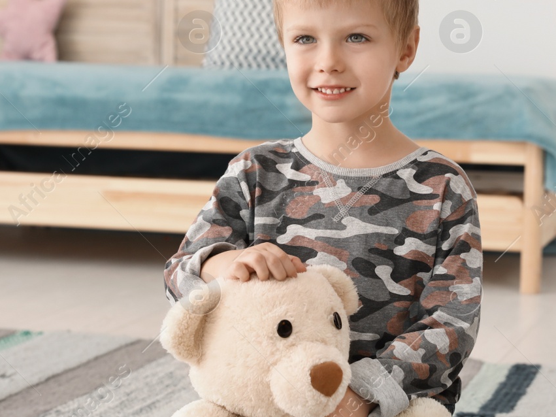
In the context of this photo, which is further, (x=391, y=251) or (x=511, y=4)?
(x=511, y=4)

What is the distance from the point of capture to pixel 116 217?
212cm

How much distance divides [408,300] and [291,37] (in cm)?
24

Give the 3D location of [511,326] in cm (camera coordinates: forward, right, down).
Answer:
(173, 42, 21)

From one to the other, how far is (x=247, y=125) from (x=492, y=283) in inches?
24.8

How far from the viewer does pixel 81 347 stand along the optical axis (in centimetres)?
154

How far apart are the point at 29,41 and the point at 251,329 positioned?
245 centimetres

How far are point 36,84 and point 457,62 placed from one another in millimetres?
1132

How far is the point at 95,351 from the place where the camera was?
1.52 metres

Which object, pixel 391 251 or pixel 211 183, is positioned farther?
pixel 211 183

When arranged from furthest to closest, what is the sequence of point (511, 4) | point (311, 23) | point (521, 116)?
1. point (511, 4)
2. point (521, 116)
3. point (311, 23)

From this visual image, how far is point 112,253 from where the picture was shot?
2436mm

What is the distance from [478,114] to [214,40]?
1005mm

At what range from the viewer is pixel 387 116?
0.84 metres

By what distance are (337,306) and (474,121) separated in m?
1.26

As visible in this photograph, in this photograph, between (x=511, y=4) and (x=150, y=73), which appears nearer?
(x=150, y=73)

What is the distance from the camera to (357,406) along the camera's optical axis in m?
0.74

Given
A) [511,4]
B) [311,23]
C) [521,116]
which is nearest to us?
[311,23]

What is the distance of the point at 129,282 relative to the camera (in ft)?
6.91

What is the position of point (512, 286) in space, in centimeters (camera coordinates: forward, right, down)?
(208, 50, 17)

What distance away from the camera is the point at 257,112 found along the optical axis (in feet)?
6.58

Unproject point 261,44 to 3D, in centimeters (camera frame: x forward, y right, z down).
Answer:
(258, -5, -44)

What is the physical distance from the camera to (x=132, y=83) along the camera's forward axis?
2.06 metres
